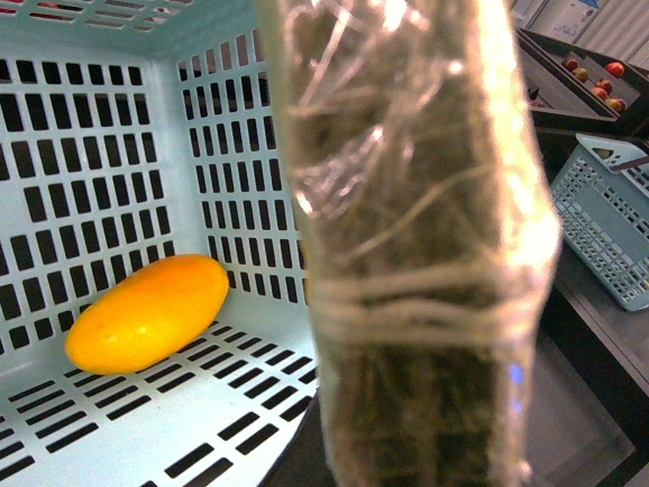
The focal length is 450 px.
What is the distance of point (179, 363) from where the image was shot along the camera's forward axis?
0.971 feet

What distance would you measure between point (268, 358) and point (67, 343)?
124mm

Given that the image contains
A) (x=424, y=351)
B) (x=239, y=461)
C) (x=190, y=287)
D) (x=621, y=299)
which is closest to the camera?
(x=424, y=351)

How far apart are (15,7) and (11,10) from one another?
0.43 inches

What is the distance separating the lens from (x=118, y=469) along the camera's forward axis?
21.5cm

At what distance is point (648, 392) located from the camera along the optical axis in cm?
67.0

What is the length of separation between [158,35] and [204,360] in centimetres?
21.1

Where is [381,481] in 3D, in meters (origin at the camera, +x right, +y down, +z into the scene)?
(0.008, 0.033, 0.061)

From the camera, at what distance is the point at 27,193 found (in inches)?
10.71

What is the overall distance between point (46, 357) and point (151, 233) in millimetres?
106

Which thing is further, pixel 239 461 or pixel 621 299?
pixel 621 299

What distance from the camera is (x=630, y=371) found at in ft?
2.277

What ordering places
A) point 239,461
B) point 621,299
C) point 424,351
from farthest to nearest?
point 621,299 > point 239,461 > point 424,351

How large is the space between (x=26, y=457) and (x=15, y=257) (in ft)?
0.382

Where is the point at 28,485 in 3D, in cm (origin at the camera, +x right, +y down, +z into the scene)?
(-13.7, 11.2, 20.6)

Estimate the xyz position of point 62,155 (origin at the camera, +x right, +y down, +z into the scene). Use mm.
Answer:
(-166, -56, 284)

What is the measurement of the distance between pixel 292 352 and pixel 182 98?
19.4 cm

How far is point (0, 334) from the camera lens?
0.892 ft

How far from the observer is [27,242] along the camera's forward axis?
27.5 cm

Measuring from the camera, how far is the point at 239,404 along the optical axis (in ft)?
0.842

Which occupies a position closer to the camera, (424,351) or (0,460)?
(424,351)

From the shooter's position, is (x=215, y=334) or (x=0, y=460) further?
(x=215, y=334)

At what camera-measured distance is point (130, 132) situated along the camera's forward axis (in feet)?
1.033
